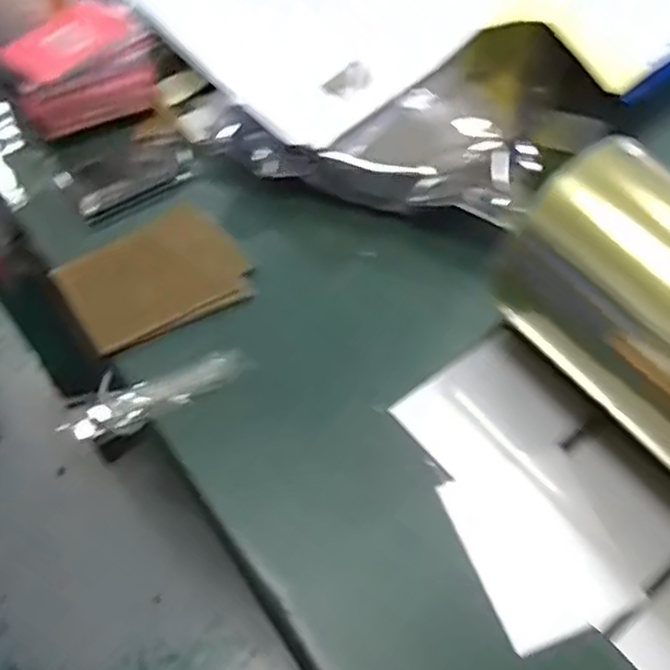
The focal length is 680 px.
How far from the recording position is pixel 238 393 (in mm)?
460

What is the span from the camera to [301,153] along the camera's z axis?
49.6cm

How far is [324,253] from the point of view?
1.581 ft

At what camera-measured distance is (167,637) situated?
1.017 metres

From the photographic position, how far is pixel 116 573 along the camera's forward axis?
1064 mm

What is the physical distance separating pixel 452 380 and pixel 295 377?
4.41 inches

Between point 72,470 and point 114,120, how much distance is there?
785 mm

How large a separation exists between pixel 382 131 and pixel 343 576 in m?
0.314

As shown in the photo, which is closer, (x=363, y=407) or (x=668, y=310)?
(x=668, y=310)

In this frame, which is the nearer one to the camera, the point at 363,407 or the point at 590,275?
the point at 590,275

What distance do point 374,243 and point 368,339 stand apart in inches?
2.65

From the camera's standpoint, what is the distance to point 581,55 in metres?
0.471

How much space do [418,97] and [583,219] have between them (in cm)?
16.9

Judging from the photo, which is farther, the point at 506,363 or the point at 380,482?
the point at 380,482

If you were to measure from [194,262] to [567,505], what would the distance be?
293 millimetres

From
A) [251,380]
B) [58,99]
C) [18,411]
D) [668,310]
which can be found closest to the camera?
[668,310]

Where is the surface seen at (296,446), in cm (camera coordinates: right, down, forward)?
(-2.7, 8.0, 47.5)

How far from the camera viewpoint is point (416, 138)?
0.490 metres

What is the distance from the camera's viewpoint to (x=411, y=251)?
48.6 cm

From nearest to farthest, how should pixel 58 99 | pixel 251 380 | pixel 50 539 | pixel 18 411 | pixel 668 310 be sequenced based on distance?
1. pixel 668 310
2. pixel 251 380
3. pixel 58 99
4. pixel 50 539
5. pixel 18 411

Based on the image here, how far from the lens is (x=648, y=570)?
1.168 ft

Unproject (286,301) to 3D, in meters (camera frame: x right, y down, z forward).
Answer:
(-0.032, -0.021, 0.469)

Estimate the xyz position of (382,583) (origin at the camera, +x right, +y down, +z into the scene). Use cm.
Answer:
(3.4, 17.8, 46.7)
